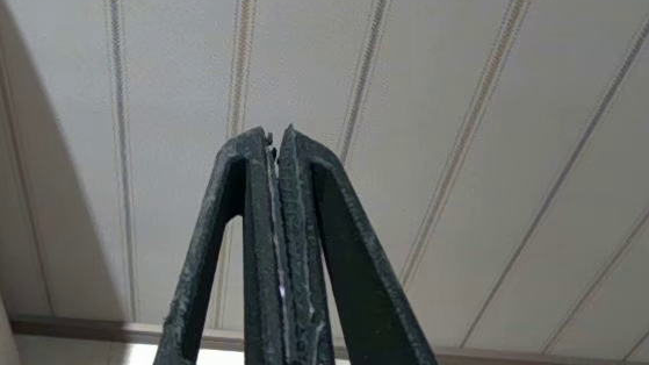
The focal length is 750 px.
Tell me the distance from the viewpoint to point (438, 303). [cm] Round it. 136 cm
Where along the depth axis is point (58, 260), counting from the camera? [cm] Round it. 116 cm
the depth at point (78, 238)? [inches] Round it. 44 in
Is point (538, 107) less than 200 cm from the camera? yes
